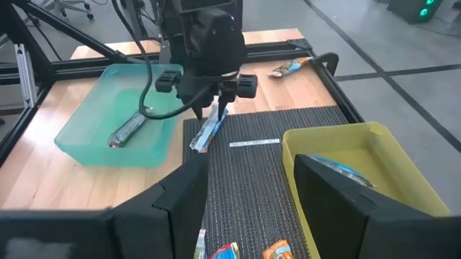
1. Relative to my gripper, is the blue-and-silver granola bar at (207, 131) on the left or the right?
left
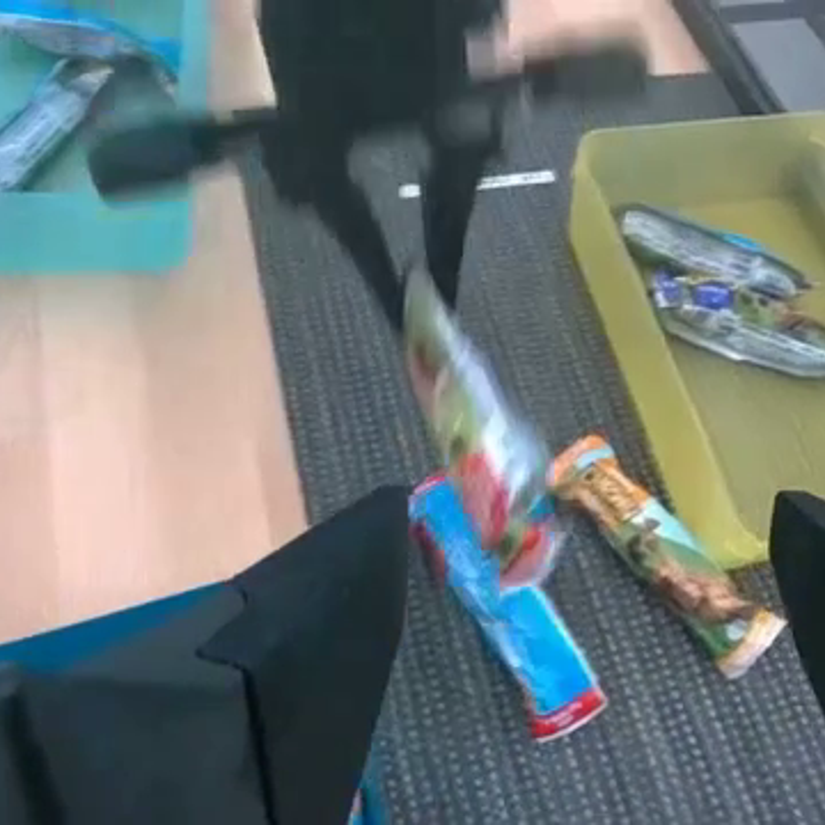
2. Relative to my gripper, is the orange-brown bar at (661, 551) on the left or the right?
right
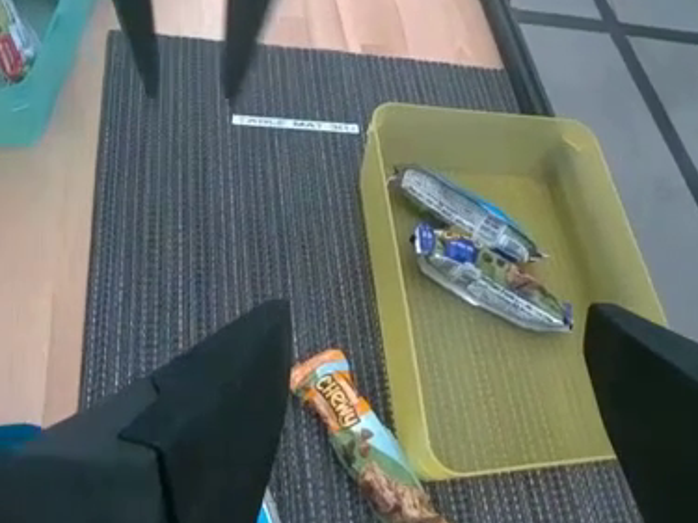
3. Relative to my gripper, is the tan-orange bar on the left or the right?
left
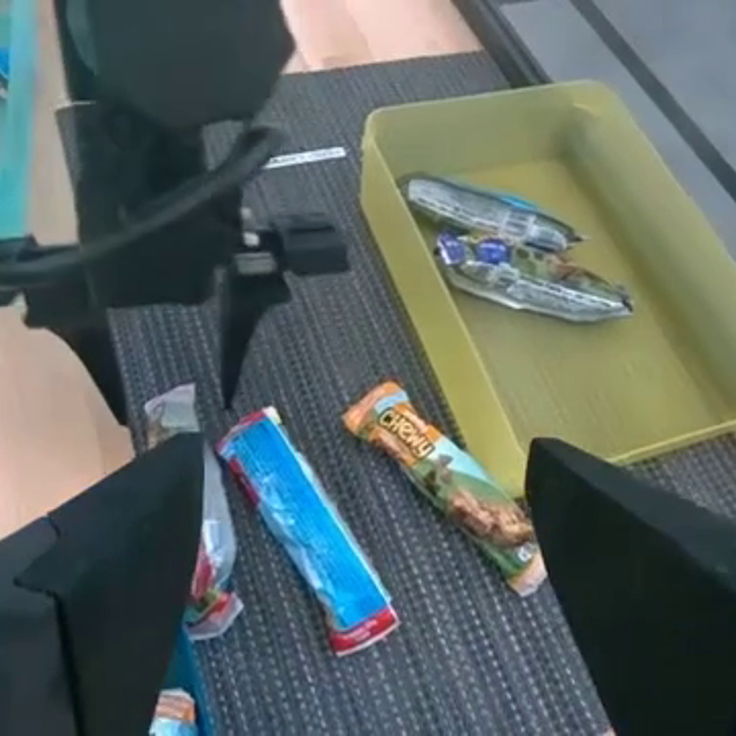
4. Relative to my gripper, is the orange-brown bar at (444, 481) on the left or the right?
right
